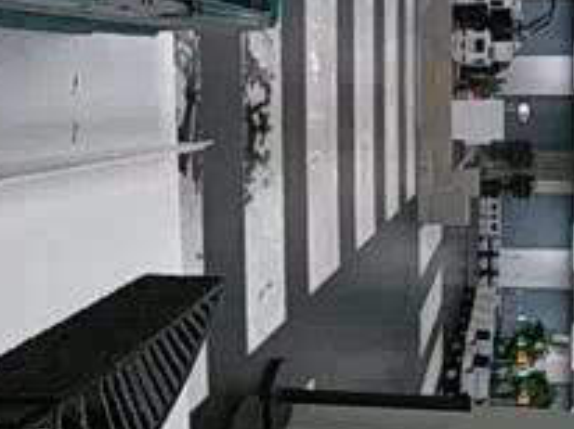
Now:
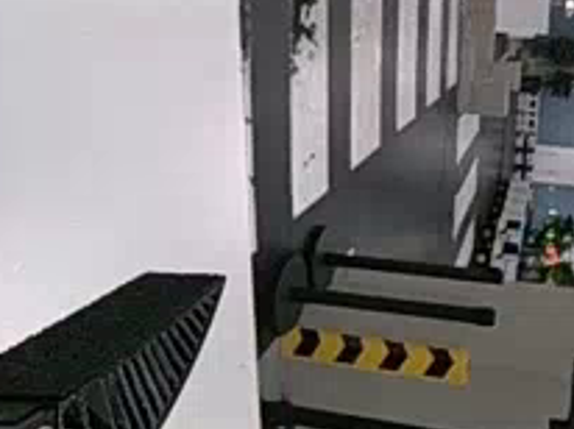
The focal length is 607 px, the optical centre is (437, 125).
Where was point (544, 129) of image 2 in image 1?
[507, 232]
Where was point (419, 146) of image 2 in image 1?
[380, 261]
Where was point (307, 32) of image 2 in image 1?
[261, 159]
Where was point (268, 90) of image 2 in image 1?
[221, 223]
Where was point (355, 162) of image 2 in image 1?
[314, 286]
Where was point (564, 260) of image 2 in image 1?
[537, 369]
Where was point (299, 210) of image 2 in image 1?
[255, 344]
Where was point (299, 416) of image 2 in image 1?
out of view
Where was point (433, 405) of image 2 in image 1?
out of view
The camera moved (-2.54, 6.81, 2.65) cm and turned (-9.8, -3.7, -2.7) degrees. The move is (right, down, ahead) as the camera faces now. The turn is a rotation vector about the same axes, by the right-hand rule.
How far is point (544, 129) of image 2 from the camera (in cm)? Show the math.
Same point in image 1: (507, 232)
Lens distortion: small
Without the rotation = (507, 232) rotated by (9.8, 3.7, 2.7) degrees = (543, 132)
Disparity in y = 132 - 129 = 3 px, too small to triangulate
Estimated depth ≈ 1416.8 cm
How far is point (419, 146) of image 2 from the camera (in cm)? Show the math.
Same point in image 1: (380, 261)
Lens distortion: small
Without the rotation = (380, 261) rotated by (9.8, 3.7, 2.7) degrees = (417, 153)
Disparity in y = 153 - 146 = 7 px, too small to triangulate
Estimated depth ≈ 496.6 cm
